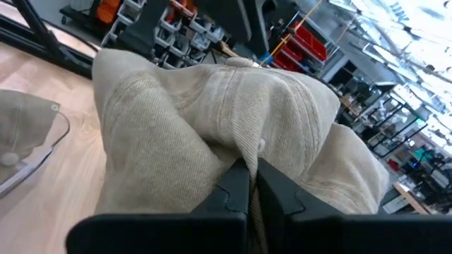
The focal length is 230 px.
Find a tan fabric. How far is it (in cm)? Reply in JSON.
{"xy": [192, 117], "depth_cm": 11.6}
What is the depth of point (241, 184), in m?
0.076
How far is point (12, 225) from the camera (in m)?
0.274
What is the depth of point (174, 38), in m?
2.079
